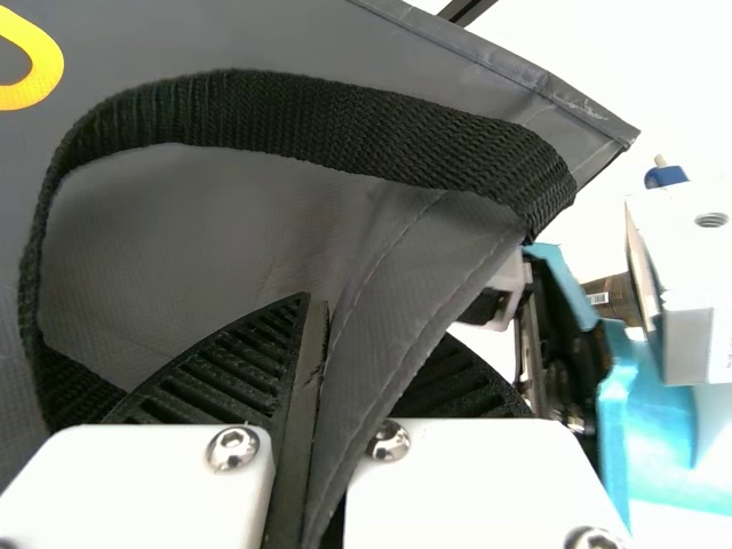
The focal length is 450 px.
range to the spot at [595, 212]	71.7 cm
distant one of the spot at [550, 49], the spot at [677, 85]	the spot at [677, 85]
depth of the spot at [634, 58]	53.4 cm
